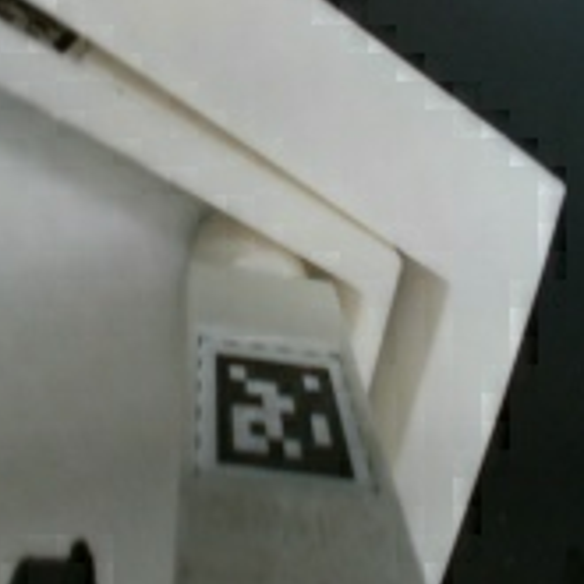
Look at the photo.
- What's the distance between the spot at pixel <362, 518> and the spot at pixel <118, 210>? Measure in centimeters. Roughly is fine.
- approximately 8 centimeters
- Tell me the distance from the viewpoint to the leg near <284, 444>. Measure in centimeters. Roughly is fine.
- approximately 9 centimeters
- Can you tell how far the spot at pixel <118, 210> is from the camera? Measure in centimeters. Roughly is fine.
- approximately 14 centimeters
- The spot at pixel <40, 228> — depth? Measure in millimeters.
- approximately 134 millimeters
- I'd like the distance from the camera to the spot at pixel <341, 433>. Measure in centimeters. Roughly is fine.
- approximately 9 centimeters
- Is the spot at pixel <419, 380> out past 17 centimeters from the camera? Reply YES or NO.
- NO
